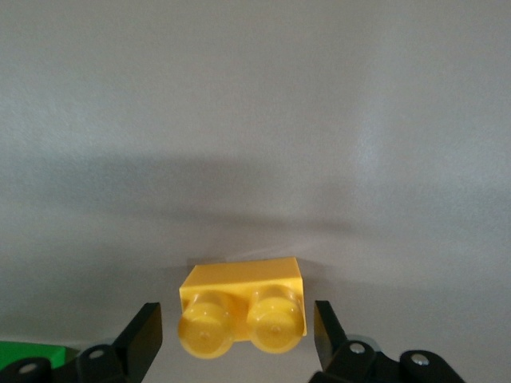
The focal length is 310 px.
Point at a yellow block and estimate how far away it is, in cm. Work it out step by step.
Position in the image: (238, 301)
Endpoints: (236, 262), (243, 340)
Size in the image = sqrt((243 - 236)^2 + (340 - 262)^2) = 78 px
Real size ≈ 4.4 cm
Distance from the camera = focal length * real size / size in the image = 310 * 4.4 / 78 = 17.5 cm
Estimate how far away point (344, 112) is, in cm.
18.4
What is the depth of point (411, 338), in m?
0.199
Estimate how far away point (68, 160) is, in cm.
18.8
